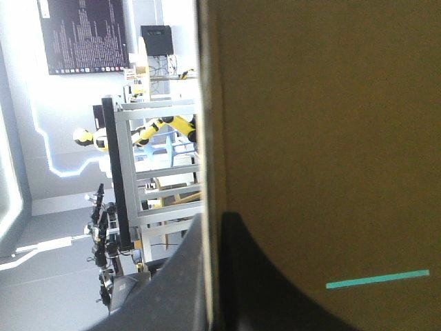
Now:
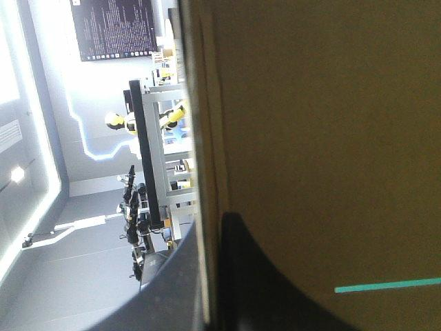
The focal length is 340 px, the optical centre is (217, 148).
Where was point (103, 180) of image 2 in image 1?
[69, 198]
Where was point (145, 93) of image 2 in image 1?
[117, 110]
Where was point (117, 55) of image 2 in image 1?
[87, 70]
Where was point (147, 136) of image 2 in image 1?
[119, 153]
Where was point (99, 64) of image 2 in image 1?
[68, 78]
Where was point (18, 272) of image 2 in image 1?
out of view
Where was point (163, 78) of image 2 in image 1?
[135, 95]
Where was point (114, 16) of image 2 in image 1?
[85, 30]
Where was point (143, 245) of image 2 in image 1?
[112, 267]
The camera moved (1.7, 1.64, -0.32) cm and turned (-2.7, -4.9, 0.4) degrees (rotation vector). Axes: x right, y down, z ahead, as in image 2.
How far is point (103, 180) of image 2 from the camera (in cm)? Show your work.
Same point in image 1: (69, 198)
Lens distortion: small
Without the rotation = (69, 198) rotated by (2.7, 4.9, -0.4) degrees = (103, 181)
Disparity in y = 181 - 180 = 1 px, too small to triangulate
Depth by eye ≈ 520.2 cm
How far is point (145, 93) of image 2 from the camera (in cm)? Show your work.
Same point in image 1: (117, 110)
Lens distortion: small
Without the rotation = (117, 110) rotated by (2.7, 4.9, -0.4) degrees = (147, 95)
Disparity in x = 147 - 145 = 2 px, too small to triangulate
Depth by eye ≈ 193.2 cm
